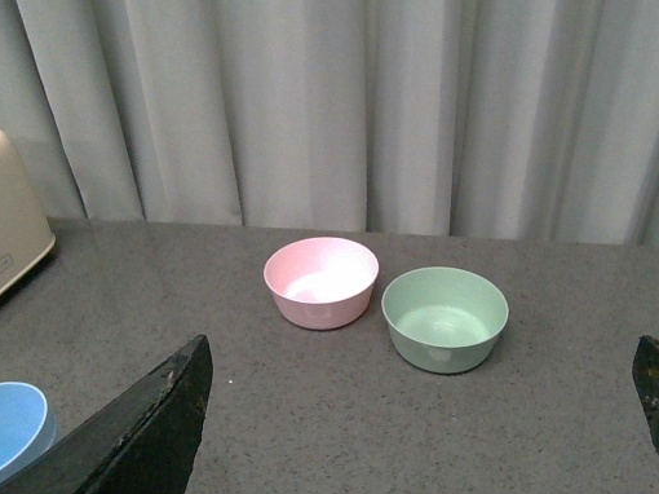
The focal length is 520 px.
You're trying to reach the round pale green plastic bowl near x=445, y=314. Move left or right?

right

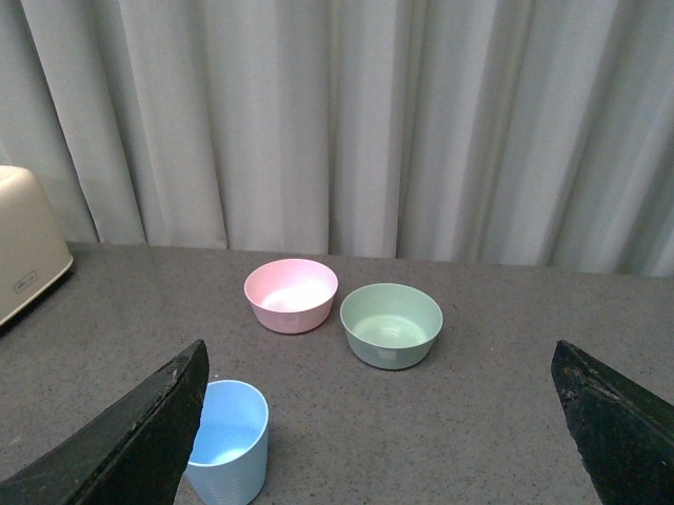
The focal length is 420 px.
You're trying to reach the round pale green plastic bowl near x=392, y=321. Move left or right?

right

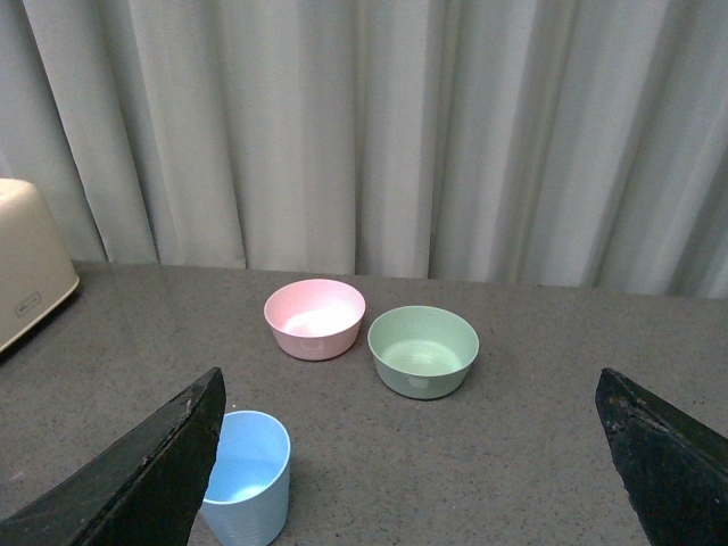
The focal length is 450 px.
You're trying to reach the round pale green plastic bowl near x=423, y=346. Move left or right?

right

